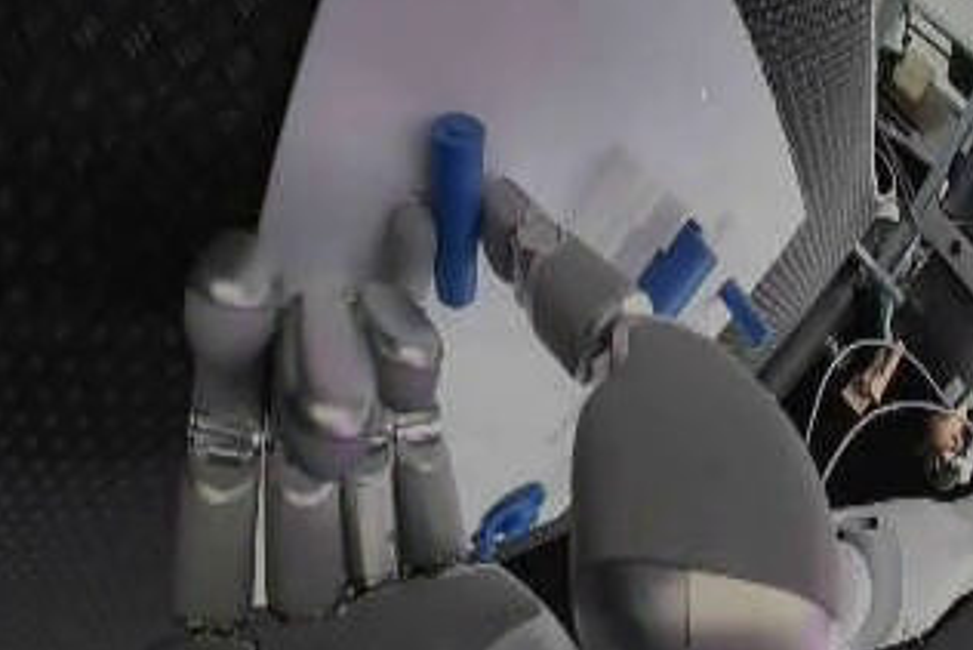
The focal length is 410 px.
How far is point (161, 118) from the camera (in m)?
0.076
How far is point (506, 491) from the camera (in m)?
0.318
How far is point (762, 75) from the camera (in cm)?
15.4
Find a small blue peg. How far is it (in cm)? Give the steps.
Position in the image: (460, 204)
Endpoints: (457, 112), (457, 309)
Size in pixels = 309 − 112 = 197 px
Real size ≈ 5.5 cm
Distance = focal length × real size / size in pixels = 410 × 5.5 / 197 = 11.4 cm
